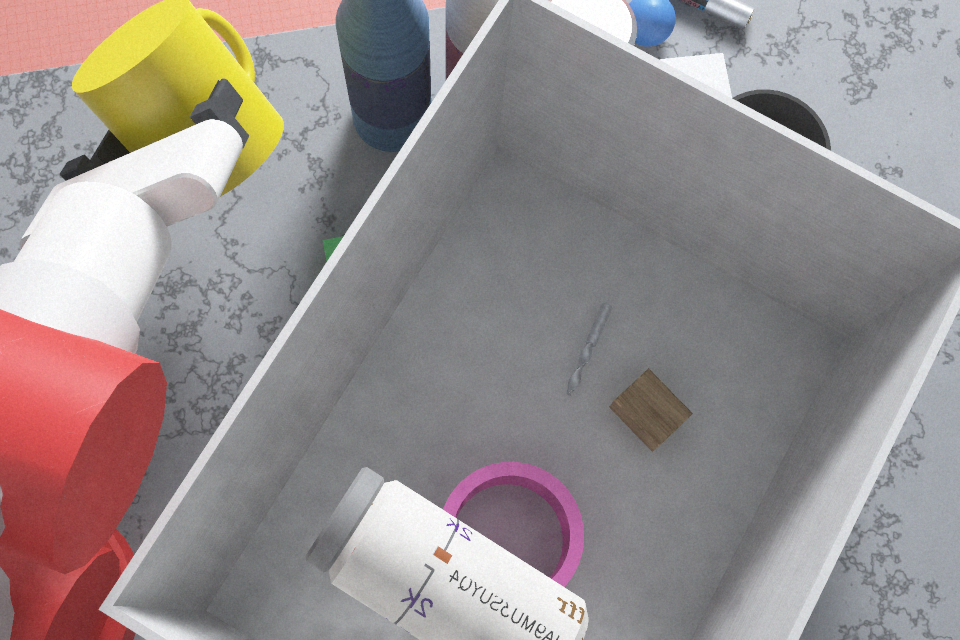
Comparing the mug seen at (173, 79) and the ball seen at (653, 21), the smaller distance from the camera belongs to the mug.
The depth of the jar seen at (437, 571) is 59.2 centimeters.
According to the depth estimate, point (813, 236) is 70.0 centimeters from the camera.
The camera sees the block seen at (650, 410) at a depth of 76.8 centimeters.
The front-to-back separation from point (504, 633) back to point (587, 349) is 20.7 centimeters.
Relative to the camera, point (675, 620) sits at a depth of 75.7 centimeters.
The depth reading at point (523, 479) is 74.3 centimeters.
